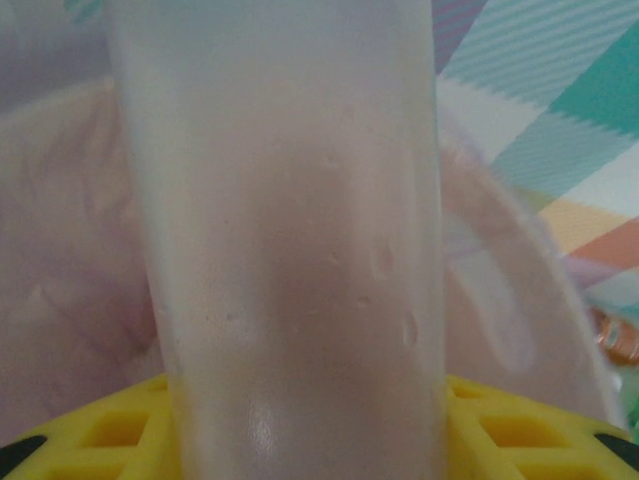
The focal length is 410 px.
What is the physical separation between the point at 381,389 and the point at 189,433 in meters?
0.031

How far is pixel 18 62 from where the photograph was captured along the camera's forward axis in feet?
0.468

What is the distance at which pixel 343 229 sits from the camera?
0.059 meters

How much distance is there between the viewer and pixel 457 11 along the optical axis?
0.810ft

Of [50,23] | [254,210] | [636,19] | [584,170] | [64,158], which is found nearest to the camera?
[254,210]

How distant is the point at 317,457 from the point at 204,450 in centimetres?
1.7

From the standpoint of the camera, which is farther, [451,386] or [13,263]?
[13,263]

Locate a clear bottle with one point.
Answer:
(291, 248)

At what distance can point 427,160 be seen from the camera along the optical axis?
0.211ft

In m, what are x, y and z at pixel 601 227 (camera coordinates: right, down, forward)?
(0.298, -0.014, 0.425)

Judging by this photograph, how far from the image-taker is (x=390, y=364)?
63 mm

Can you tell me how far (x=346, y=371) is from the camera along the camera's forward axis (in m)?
0.061

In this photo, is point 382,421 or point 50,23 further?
point 50,23

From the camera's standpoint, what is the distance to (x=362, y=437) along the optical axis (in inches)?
2.45

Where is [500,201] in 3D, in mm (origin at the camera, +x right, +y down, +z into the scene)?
(83, -18, 186)

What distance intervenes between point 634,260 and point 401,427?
0.543 metres

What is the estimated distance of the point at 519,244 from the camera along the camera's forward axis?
18.4 centimetres
